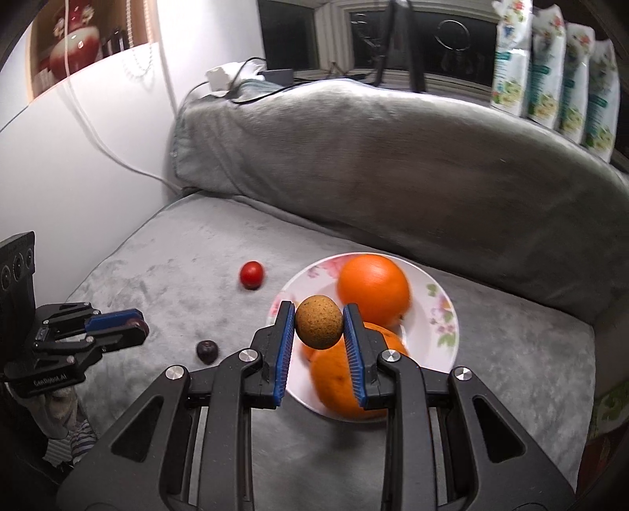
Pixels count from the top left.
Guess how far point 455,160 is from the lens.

0.198 m

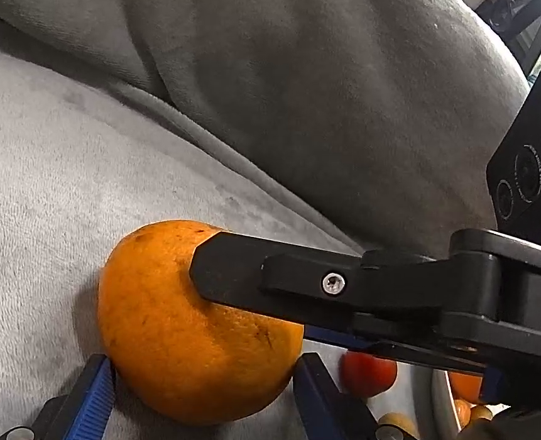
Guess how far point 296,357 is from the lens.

0.118 m

